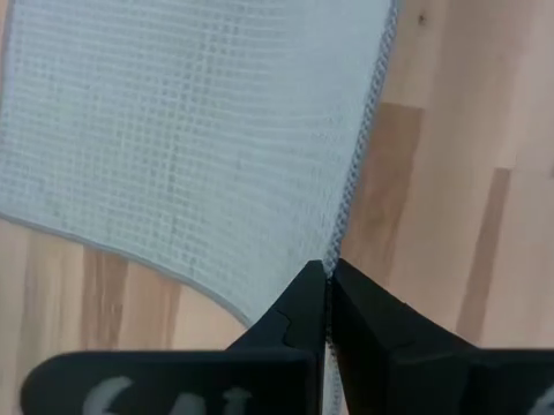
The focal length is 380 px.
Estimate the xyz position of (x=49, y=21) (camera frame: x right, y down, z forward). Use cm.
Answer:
(-16.2, -13.3, 27.0)

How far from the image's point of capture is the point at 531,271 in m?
0.205

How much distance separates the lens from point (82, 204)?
10.84 inches

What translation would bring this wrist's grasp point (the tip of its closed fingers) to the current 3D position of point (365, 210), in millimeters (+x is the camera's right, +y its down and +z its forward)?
(40, -18, 117)

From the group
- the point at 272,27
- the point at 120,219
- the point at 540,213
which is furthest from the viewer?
the point at 120,219

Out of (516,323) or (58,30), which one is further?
(58,30)

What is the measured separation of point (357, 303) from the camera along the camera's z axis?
0.247 feet

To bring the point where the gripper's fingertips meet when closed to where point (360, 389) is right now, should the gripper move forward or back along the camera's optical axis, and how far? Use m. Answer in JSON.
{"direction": "back", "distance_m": 0.036}

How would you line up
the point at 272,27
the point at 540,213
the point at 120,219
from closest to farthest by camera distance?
the point at 540,213 → the point at 272,27 → the point at 120,219

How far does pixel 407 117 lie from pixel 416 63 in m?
0.030

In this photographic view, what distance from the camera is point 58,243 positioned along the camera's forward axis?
0.930 feet

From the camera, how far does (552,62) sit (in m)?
0.195

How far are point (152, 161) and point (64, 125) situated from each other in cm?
7.6

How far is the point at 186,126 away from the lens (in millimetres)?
252

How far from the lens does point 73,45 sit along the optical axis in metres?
0.267

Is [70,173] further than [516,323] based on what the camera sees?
Yes

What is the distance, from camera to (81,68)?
267mm

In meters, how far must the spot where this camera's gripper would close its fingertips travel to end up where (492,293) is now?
0.153

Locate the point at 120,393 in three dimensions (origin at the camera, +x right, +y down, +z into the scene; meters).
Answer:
(-0.015, 0.018, 0.036)

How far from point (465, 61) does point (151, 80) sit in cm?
19.6

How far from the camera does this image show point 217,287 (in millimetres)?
252

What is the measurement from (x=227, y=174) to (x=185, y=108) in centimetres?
5.3

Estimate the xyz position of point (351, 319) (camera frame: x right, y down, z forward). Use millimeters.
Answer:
(15, 23, 77)

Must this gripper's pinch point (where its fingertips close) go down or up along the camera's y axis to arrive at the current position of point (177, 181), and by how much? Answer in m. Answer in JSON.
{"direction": "up", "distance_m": 0.038}

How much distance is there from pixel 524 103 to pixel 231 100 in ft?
0.560

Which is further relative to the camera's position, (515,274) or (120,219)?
(120,219)

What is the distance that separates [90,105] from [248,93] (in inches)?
4.63
